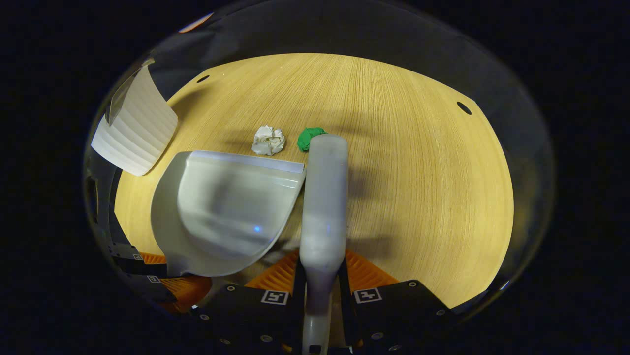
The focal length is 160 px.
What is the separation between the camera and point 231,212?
16.1 centimetres

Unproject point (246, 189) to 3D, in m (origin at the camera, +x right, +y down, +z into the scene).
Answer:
(-0.081, 0.010, 0.170)

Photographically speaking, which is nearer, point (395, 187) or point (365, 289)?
point (365, 289)

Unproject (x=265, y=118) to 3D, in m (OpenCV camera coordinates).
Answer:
(-0.078, -0.110, 0.216)

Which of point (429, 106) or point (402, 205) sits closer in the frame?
point (402, 205)

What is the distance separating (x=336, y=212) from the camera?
111mm

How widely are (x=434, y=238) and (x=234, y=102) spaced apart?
1.344ft

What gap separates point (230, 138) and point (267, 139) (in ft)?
0.25

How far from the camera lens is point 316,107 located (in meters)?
0.22

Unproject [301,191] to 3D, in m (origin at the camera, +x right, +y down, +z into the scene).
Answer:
(-0.015, 0.012, 0.169)

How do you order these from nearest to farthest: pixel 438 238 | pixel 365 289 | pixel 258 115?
pixel 365 289 → pixel 438 238 → pixel 258 115

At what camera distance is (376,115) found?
21.2 centimetres

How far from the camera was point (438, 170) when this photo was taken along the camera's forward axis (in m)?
0.17

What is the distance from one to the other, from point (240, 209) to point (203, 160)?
0.11m

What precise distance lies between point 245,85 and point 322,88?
0.17 m

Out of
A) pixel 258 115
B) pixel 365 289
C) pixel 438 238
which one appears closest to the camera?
pixel 365 289

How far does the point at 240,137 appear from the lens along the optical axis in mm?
204

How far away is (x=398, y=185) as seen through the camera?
172mm

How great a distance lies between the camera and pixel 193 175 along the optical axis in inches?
6.96

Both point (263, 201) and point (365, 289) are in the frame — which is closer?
point (365, 289)

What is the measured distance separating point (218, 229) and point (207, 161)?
4.19 inches

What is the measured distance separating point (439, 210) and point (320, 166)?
0.17 metres

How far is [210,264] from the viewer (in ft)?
0.40
